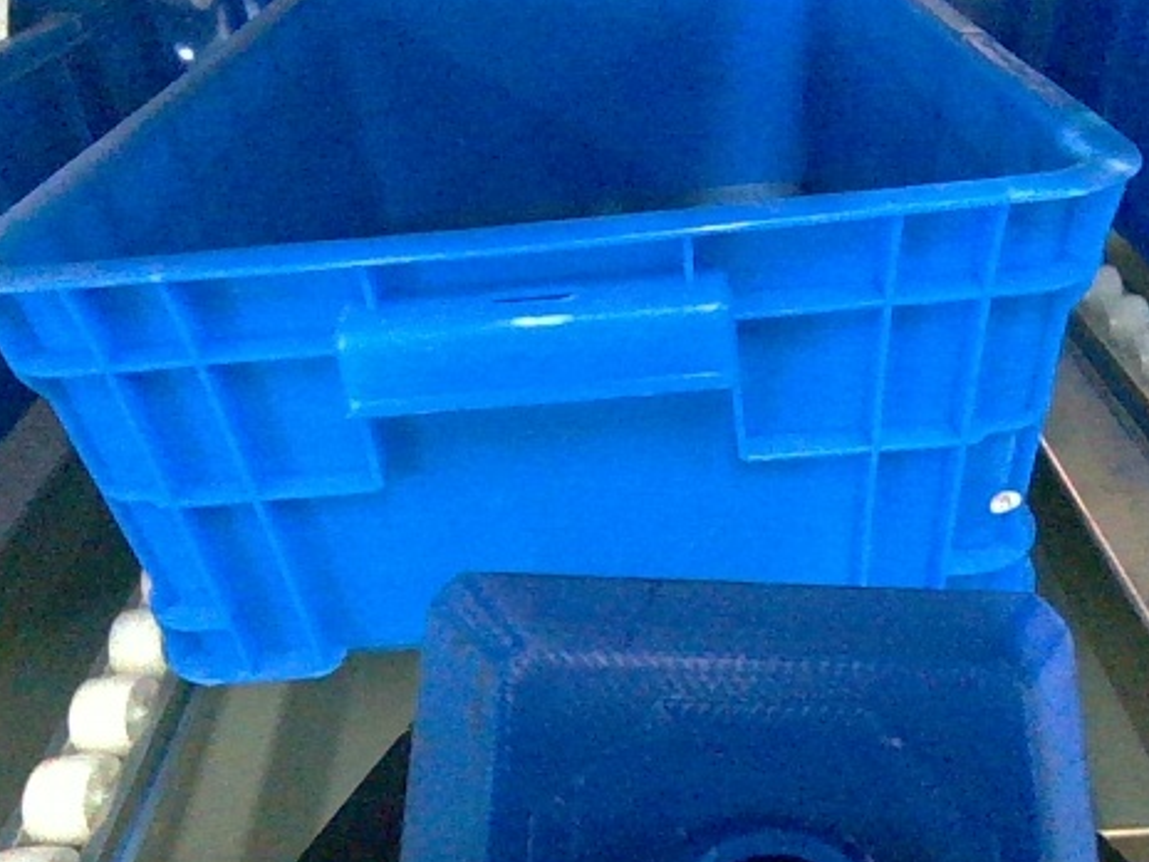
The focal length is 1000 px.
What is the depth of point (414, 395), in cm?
26.2
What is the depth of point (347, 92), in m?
0.62
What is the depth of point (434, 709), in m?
0.07
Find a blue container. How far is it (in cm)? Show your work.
Position in the image: (432, 296)
Edges: (12, 364), (1108, 223)
Apparent size = sqrt((1108 - 12)^2 + (364 - 223)^2) = 1105 px
Physical size ≈ 29.6 cm
Depth = focal length * physical size / apparent size = 1000 * 29.6 / 1105 = 26.8 cm
